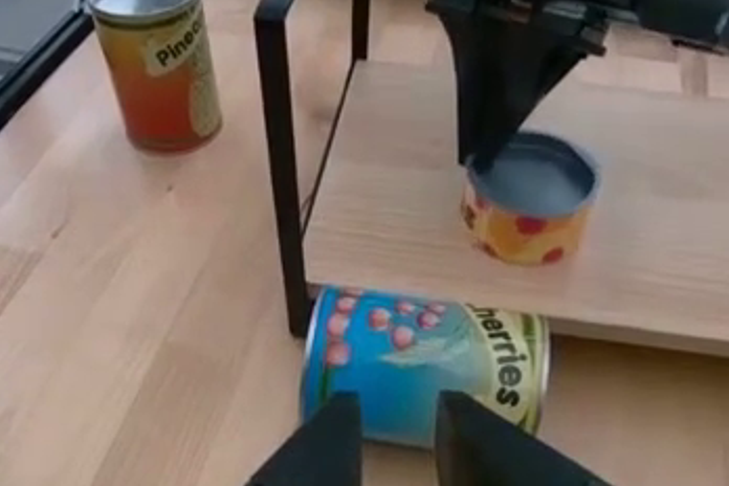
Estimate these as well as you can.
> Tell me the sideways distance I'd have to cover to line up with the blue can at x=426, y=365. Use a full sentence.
The left-right offset of the blue can at x=426, y=365 with respect to the end effector is 21 mm to the right.
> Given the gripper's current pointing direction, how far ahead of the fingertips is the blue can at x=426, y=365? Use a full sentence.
The along-axis distance from the fingertips to the blue can at x=426, y=365 works out to 158 mm.
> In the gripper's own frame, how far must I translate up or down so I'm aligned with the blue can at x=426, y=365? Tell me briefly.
You'd move 60 mm down.
